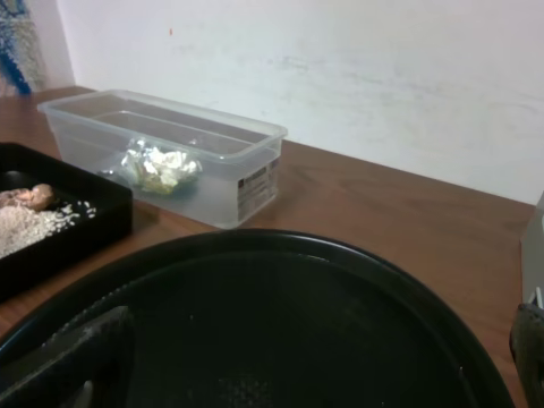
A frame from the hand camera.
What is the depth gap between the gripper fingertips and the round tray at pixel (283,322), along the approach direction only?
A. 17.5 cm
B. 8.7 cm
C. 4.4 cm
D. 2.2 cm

A.

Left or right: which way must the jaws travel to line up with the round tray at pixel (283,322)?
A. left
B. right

A.

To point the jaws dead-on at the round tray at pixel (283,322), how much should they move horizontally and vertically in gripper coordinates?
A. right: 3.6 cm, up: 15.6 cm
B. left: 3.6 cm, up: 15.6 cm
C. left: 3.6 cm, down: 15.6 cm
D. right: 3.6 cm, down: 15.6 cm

C.

